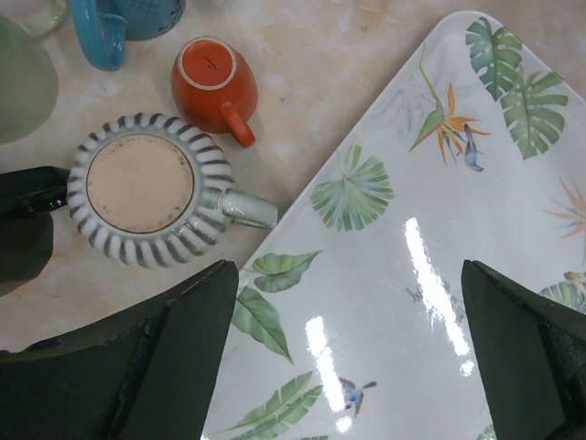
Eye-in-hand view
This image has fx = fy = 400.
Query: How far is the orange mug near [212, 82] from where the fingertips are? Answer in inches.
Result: approx. 7.3 inches
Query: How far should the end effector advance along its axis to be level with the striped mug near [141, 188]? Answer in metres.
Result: approx. 0.080 metres
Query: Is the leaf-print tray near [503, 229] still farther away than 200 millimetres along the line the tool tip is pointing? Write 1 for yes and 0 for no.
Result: 0
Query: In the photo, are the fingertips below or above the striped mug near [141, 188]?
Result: below
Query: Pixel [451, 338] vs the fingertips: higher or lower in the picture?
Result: lower
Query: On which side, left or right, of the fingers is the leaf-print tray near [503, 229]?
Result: right
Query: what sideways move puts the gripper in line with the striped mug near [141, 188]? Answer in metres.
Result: left 0.121 metres
